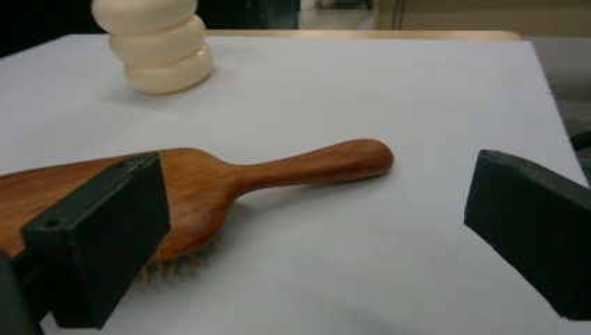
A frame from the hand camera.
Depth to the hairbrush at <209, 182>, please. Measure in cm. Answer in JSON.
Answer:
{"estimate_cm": 16.1}
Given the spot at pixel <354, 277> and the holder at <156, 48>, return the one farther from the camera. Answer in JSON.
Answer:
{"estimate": "holder at <156, 48>"}
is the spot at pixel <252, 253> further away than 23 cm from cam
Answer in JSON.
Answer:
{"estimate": false}
